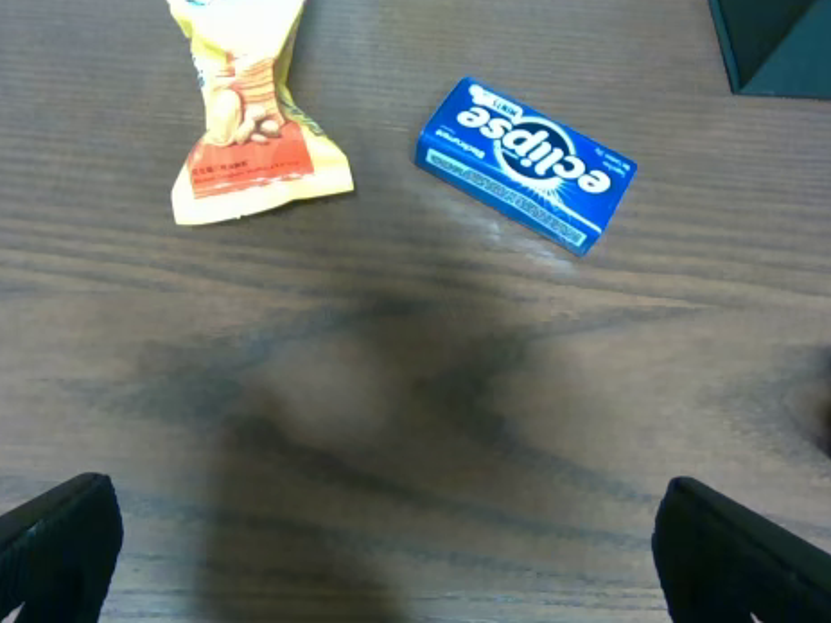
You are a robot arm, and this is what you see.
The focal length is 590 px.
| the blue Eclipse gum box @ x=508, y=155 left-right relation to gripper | Right. |
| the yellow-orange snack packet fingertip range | 5.9 inches. |
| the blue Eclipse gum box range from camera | 8.5 inches. |
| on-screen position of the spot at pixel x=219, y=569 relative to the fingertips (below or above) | Below. |
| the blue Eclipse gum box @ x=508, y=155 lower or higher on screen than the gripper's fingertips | Higher. |
